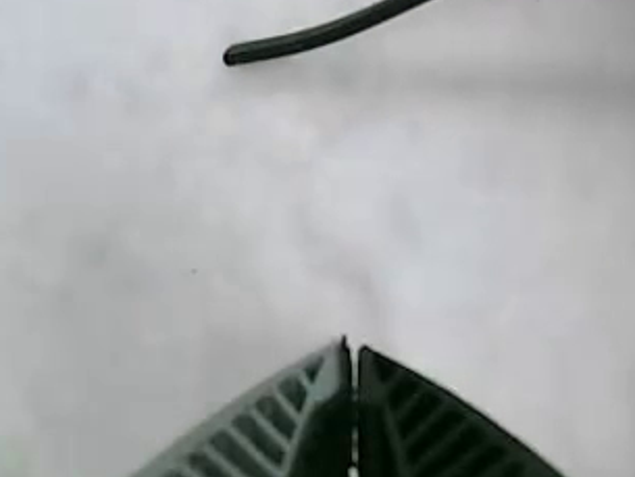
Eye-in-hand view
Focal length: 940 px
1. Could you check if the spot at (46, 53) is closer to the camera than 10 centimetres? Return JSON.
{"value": false}
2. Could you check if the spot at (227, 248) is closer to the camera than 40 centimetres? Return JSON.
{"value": true}
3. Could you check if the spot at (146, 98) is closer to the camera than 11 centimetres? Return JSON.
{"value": false}
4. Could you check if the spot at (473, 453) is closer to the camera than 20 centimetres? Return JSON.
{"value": true}
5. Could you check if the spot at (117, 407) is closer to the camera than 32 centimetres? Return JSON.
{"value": true}
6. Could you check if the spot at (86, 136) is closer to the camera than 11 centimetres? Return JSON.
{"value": false}
